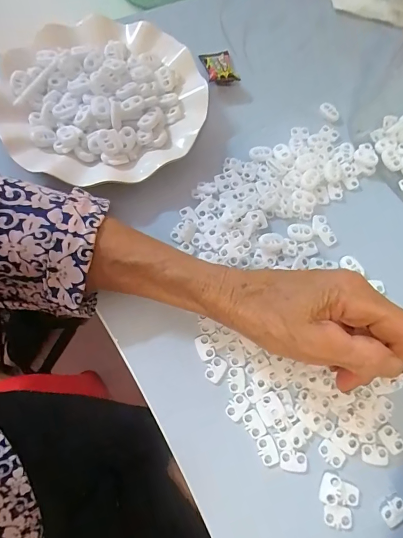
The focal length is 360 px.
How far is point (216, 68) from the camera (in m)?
0.359
